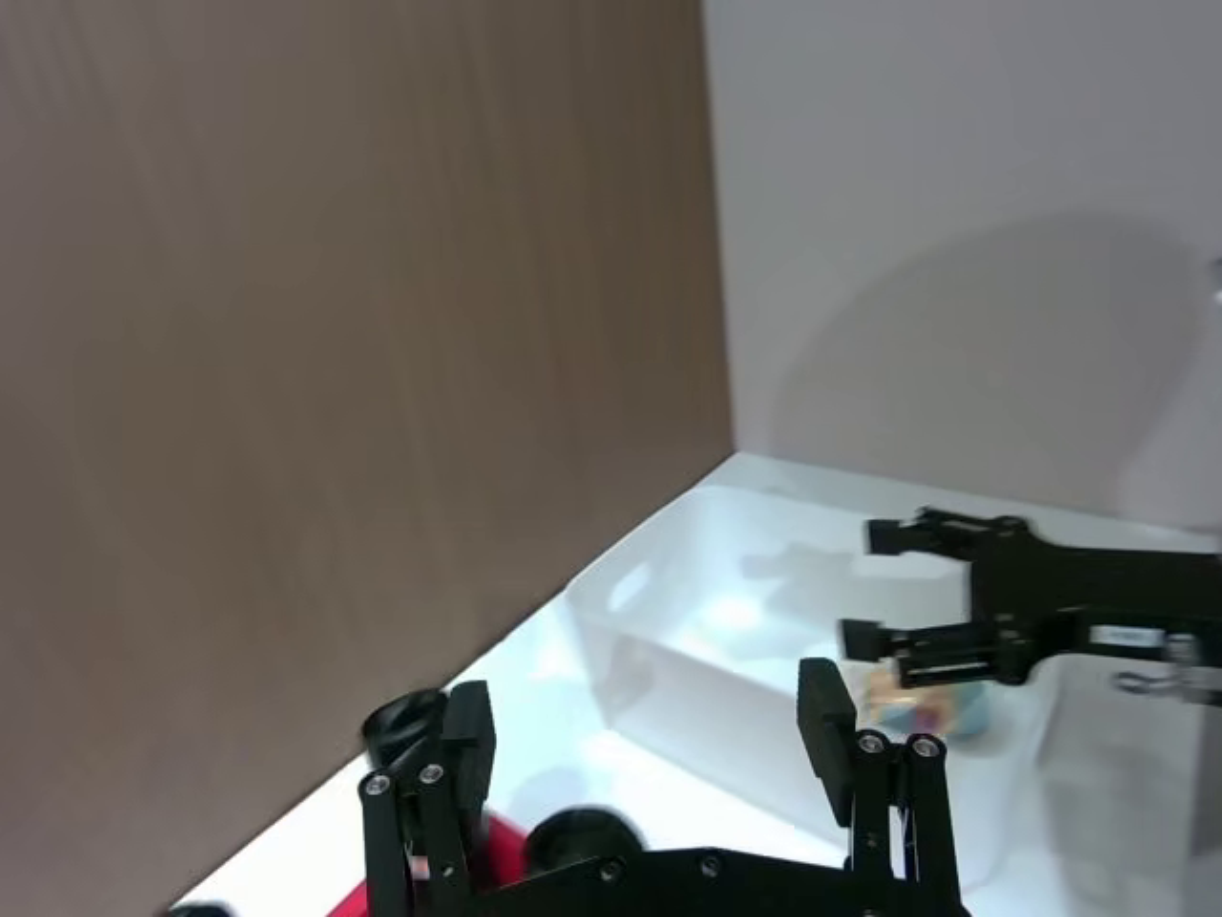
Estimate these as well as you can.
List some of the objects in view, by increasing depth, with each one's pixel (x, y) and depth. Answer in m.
red and black object: [422, 849]; 0.136 m
red and black object: [1032, 598]; 0.310 m
white plastic bin: [695, 627]; 0.644 m

